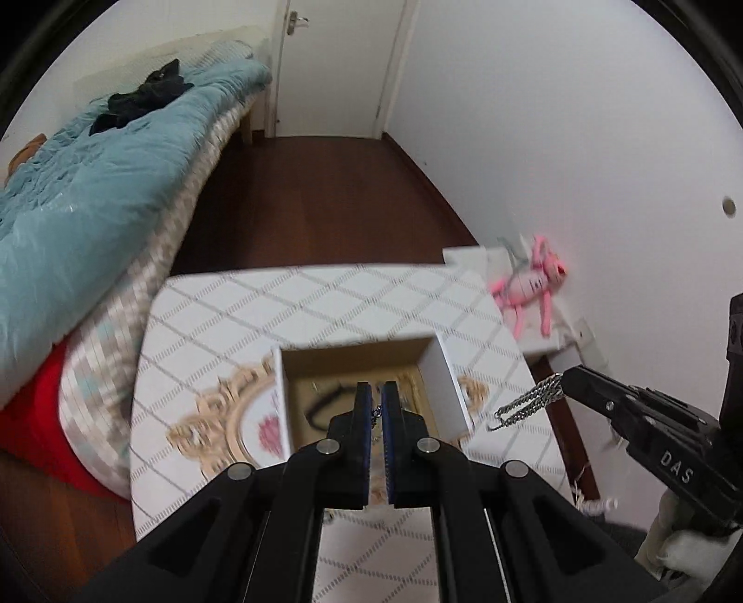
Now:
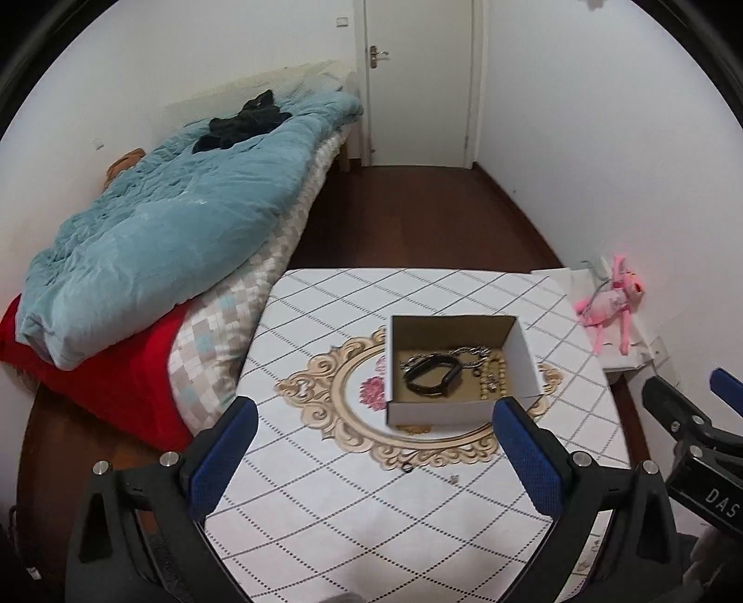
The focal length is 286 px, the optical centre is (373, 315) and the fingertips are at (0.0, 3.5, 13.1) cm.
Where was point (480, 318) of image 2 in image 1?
[390, 343]
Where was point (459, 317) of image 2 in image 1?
[363, 343]
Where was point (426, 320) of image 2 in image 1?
[323, 351]
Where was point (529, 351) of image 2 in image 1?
[450, 371]
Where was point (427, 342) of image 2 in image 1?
[329, 369]
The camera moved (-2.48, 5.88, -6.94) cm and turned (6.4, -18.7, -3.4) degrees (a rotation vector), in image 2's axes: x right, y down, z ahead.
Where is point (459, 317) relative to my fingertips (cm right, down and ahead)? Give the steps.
Match in image 1: (363, 343)
Lens distortion: small
Corrected for the turn = (363, 343) rotated by (-6.4, 18.7, 3.4) degrees = (457, 380)
Shift in y = 380 - 317 = 63 px
Pixels from centre = 380 - 315 = 65 px
Depth = (focal length × move down - pixels from centre × move ahead) / shift = (286 × 5.88 - 65 × (-6.94)) / 63 = (1681.68 - (-451.1)) / 63 = 2132.78 / 63 = 33.9 cm
Right of the camera ≈ 10.4 cm
Down from the camera ≈ 0.3 cm
Offset = (right, down, depth) - fingertips = (10.4, 0.3, 33.9) - (0.0, 3.5, 13.1) = (10.4, -3.2, 20.8) cm
Between the fingers? no
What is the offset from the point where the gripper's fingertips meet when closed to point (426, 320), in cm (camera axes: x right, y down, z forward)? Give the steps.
Match in image 1: (323, 351)
Lens distortion: small
Corrected for the turn = (323, 351) rotated by (-6.4, 18.7, 3.4) degrees = (414, 384)
Shift in y = 384 - 320 = 64 px
Pixels from centre = 384 - 315 = 69 px
Depth = (focal length × move down - pixels from centre × move ahead) / shift = (286 × 5.88 - 69 × (-6.94)) / 64 = (1681.68 - (-478.86)) / 64 = 2160.54 / 64 = 33.8 cm
Right of the camera = (x - centre x) × depth / focal length = (426 - 373) × 33.8 / 286 = 6.3 cm
Down from the camera = (y - centre y) × depth / focal length = (320 - 315) × 33.8 / 286 = 0.6 cm
Offset = (right, down, depth) - fingertips = (6.3, 0.6, 33.8) - (0.0, 3.5, 13.1) = (6.3, -2.9, 20.7) cm
Between the fingers? no
